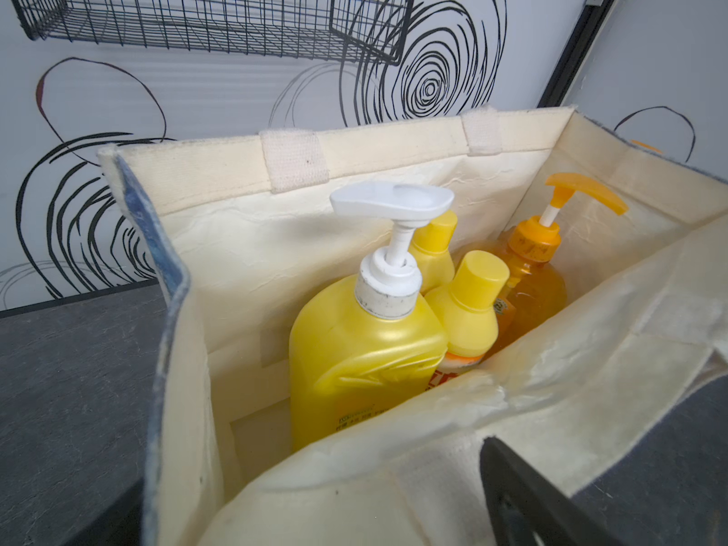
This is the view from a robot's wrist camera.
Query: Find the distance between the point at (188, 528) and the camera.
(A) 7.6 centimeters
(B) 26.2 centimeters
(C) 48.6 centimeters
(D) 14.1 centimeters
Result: A
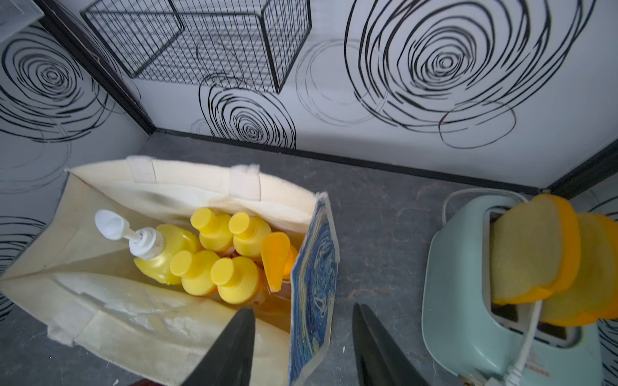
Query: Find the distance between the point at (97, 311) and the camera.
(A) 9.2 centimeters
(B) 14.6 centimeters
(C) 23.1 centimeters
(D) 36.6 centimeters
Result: C
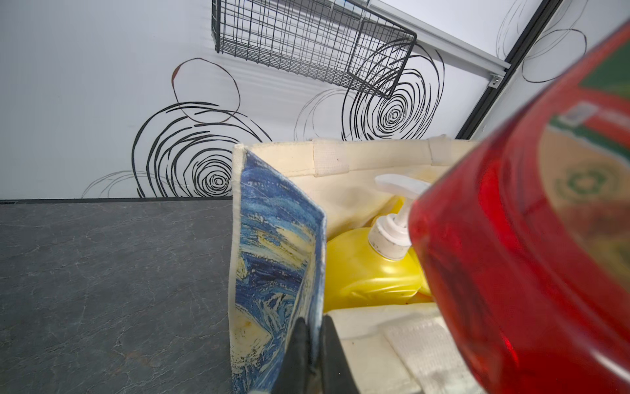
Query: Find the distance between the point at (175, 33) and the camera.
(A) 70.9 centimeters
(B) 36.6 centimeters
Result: B
